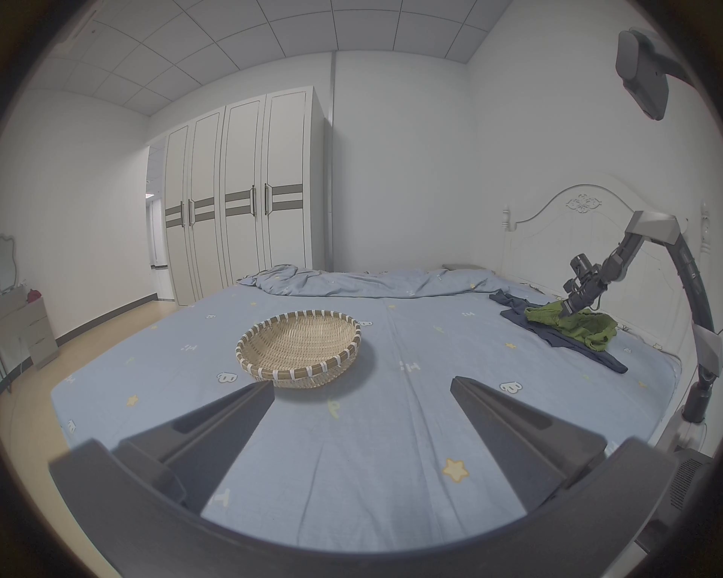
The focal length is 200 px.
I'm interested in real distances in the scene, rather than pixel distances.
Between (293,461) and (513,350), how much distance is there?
22.40 inches

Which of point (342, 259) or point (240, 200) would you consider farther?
point (342, 259)

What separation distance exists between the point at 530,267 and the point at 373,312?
116.1 cm

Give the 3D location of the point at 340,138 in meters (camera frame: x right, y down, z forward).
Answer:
(-0.205, -1.461, 1.603)

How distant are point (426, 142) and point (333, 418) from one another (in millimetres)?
2225

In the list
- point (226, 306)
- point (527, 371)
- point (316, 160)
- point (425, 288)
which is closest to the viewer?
point (527, 371)

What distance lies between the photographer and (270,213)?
4.347 ft

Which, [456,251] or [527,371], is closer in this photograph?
[527,371]

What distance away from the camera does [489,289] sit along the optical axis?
37.46 inches

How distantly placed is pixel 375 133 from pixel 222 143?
54.61 inches

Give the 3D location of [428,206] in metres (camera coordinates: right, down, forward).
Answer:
(0.650, -0.808, 1.776)

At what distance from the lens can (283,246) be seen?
4.591 feet

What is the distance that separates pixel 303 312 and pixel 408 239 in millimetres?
1570

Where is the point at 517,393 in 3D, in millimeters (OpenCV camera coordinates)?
(314, 211, 298)

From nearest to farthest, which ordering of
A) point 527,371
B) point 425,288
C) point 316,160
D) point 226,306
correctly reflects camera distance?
point 527,371, point 226,306, point 425,288, point 316,160

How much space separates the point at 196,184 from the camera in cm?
123.1

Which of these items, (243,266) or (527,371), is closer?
(527,371)

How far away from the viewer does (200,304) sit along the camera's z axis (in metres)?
0.77

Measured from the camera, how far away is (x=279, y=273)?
110.4 cm

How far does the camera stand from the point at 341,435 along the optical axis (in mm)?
253

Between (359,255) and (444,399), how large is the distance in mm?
1701

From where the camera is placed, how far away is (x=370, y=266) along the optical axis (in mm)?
1947

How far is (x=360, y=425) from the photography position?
0.892 feet
